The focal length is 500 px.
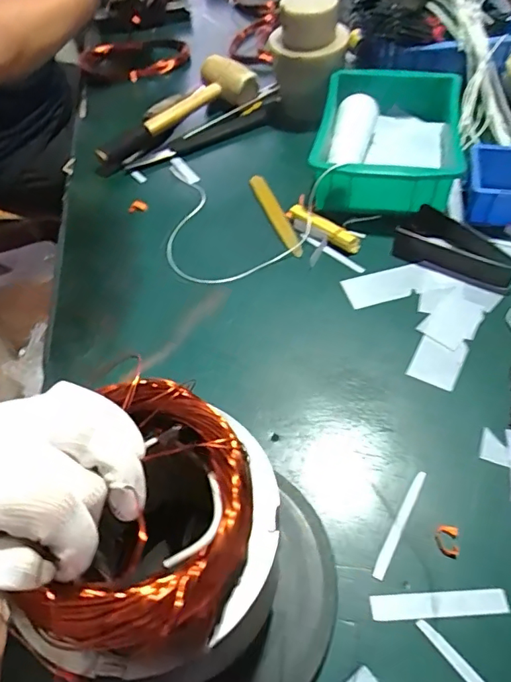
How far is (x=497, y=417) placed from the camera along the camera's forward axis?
0.446 meters

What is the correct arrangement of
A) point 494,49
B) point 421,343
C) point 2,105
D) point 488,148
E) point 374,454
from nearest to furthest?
point 374,454 → point 421,343 → point 488,148 → point 494,49 → point 2,105

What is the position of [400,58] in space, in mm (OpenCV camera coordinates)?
(209, -407, 714)

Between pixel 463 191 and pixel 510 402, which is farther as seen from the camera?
pixel 463 191

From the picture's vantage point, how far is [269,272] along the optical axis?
0.592 metres

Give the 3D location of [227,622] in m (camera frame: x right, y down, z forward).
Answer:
(-0.014, 0.138, 0.243)

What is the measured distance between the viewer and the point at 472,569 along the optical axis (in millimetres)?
373

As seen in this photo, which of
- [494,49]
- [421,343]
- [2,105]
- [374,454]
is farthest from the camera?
[2,105]

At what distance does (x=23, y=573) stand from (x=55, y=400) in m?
0.089

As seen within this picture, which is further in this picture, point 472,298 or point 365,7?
point 365,7

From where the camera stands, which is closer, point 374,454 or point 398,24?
point 374,454

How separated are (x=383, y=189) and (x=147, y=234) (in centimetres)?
29.9

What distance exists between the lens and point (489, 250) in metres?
0.528

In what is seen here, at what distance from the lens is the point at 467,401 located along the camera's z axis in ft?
1.507

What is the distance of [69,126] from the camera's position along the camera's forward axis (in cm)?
111.2

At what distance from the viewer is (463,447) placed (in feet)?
1.421

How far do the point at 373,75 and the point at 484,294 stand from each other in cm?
35.5

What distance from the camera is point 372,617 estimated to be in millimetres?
360

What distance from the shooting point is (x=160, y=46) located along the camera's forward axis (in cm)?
96.1

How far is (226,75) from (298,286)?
400 millimetres

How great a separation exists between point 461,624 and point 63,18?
902 millimetres

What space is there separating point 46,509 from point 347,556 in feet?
0.859

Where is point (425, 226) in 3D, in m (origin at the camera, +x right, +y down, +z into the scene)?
(0.198, -0.133, 0.579)
